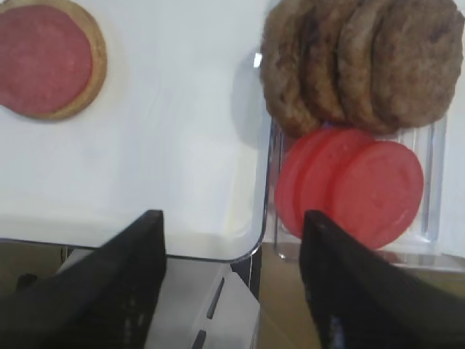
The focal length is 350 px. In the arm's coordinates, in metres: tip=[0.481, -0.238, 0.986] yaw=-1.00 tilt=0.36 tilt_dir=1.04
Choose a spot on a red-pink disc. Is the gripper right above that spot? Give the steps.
Red-pink disc: at (41, 58)
Going straight down, the gripper lands at: (265, 184)
Error right in the picture ≈ -0.165 m
Error up in the picture ≈ 0.093 m
Picture right, in the arm's axes = (cos(yaw), sin(yaw)) = (cos(-1.00), sin(-1.00)) = (0.540, -0.841)
Picture up, in the arm's axes = (-sin(yaw), cos(yaw)) = (0.841, 0.540)
Move = error right × picture right + error up × picture up = -0.165 × (0.540, -0.841) + 0.093 × (0.841, 0.540) = (-0.011, 0.189) m
Goal = tip + move = (0.481, -0.238) + (-0.011, 0.189) = (0.470, -0.049) m
Distance to move = √((-0.011)² + 0.189²) = 0.189 m
Lined up (within 0.02 m)? 0.189 ≥ 0.02, so no
